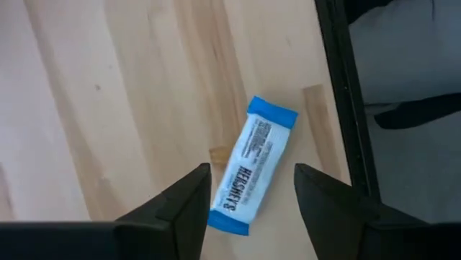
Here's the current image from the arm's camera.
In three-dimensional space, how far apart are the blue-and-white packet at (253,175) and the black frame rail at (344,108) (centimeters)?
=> ~8.3 cm
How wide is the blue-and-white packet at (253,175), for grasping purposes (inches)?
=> ~1.2 in
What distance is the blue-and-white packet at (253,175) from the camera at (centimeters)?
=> ~15.3 cm
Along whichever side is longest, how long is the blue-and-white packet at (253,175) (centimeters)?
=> ~9.0 cm
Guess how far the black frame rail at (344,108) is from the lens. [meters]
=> ~0.168 m
